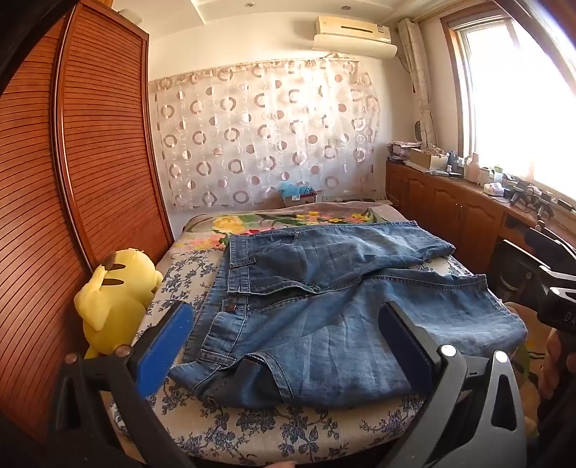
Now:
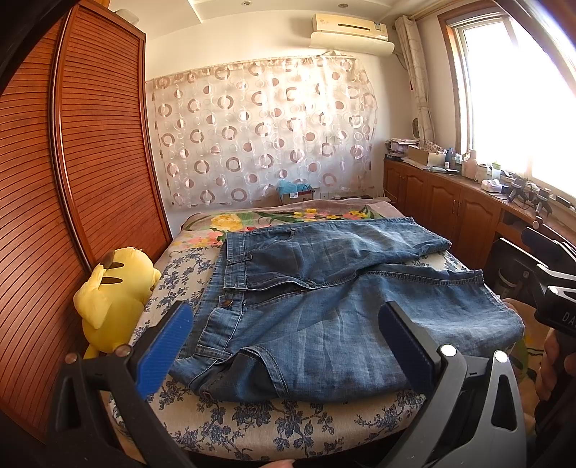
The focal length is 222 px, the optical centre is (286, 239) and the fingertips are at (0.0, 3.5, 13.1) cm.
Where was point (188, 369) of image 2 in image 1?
[191, 374]
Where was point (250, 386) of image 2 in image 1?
[255, 392]
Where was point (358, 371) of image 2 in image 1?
[364, 377]
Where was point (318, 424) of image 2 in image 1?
[323, 429]
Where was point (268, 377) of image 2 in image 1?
[274, 383]
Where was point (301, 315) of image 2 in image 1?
[306, 320]
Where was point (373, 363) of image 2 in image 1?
[379, 369]
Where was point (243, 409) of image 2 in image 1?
[248, 415]
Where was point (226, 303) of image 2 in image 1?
[229, 307]
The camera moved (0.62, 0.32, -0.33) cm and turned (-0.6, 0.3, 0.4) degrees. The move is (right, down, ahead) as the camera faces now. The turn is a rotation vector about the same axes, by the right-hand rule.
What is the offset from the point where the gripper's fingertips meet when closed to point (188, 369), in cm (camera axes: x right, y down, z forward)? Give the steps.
Same point in image 1: (191, 374)
Lens distortion: too large to triangulate
Depth ~ 22.8 cm
Right of the camera ~ -12.6 cm
Down from the camera ~ 16.6 cm
From the fingertips = (right, down, depth) - fingertips = (-12.6, 16.6, 22.8) - (0.0, 3.5, 13.1) = (-12.6, 13.1, 9.7) cm
Is that point where the fingertips would close? no
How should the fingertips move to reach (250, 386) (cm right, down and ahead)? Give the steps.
Same point in image 1: (255, 392)
Lens distortion: too large to triangulate
Depth ~ 19.9 cm
Right of the camera ~ -4.0 cm
Down from the camera ~ 15.8 cm
From the fingertips = (right, down, depth) - fingertips = (-4.0, 15.8, 19.9) - (0.0, 3.5, 13.1) = (-4.0, 12.3, 6.8) cm
Is that point where the fingertips would close? no
